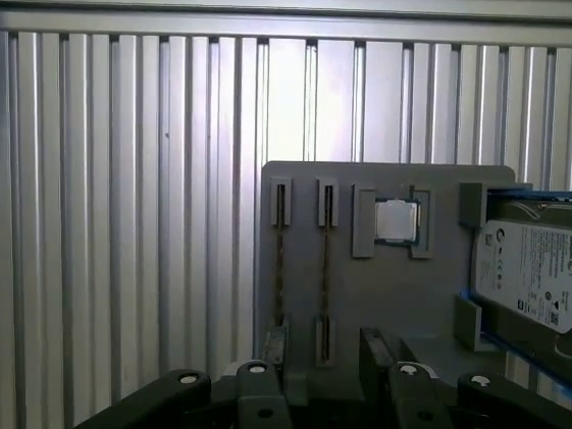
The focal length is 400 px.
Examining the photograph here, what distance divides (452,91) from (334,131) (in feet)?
0.34

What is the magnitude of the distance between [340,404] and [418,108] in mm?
243

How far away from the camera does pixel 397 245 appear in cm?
32.0

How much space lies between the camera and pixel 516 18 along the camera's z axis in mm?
320

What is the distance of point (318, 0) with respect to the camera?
31.8 cm

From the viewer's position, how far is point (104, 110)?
326mm

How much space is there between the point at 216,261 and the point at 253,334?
0.224ft

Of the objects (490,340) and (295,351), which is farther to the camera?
(295,351)

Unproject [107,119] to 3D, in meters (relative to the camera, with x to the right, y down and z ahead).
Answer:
(-0.144, -0.076, 0.326)

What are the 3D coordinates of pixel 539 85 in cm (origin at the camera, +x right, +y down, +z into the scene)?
(20.9, -10.7, 32.4)

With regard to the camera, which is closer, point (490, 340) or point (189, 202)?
point (490, 340)

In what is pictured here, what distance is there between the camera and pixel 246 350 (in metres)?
0.34

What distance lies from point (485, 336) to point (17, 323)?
1.229 feet

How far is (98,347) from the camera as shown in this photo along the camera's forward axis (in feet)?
1.11

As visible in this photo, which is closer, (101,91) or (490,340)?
(490,340)

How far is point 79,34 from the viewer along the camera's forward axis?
0.32 meters

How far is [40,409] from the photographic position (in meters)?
0.34

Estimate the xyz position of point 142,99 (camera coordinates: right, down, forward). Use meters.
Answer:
(-0.116, -0.093, 0.326)

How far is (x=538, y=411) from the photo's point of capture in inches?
3.61

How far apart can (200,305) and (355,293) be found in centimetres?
12.8

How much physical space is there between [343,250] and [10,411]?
1.014 ft
